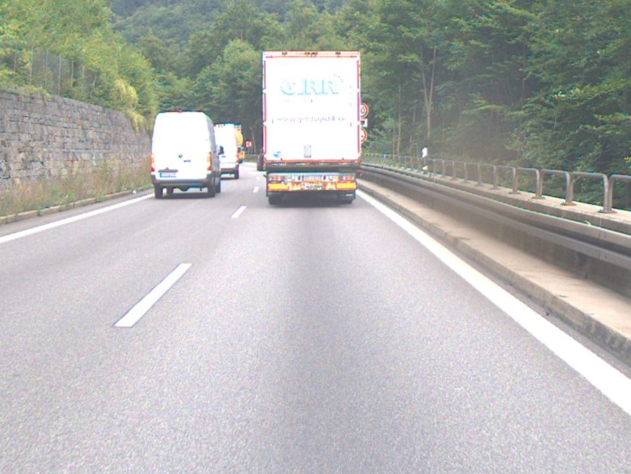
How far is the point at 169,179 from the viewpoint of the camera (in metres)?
39.3

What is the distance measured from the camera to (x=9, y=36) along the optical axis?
33242 mm

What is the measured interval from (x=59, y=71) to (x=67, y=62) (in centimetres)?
123

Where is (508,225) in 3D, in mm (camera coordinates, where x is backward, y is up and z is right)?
(-19643, 172, 2997)

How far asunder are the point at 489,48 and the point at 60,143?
19252 millimetres

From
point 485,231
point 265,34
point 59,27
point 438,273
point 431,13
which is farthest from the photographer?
point 431,13

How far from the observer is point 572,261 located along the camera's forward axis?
15.0 metres

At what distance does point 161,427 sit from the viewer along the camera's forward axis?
711 centimetres

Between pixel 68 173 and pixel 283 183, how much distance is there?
32.3 feet

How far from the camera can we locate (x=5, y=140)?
105 feet

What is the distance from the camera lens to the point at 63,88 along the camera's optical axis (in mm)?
45002

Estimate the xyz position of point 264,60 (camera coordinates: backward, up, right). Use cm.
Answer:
(-3167, 423, -128)

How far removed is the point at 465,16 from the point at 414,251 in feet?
117

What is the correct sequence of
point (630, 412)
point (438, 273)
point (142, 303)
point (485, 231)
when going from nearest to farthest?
point (630, 412) < point (142, 303) < point (438, 273) < point (485, 231)

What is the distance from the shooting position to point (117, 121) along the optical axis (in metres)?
55.0

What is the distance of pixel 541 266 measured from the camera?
15219mm

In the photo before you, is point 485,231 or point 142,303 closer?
point 142,303

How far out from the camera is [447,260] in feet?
58.3

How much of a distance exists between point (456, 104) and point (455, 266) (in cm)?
4470

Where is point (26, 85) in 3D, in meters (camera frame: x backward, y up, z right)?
(-37.01, 4.24, -8.48)

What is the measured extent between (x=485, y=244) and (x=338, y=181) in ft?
46.1

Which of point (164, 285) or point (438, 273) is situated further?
point (438, 273)

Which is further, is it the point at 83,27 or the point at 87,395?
the point at 83,27
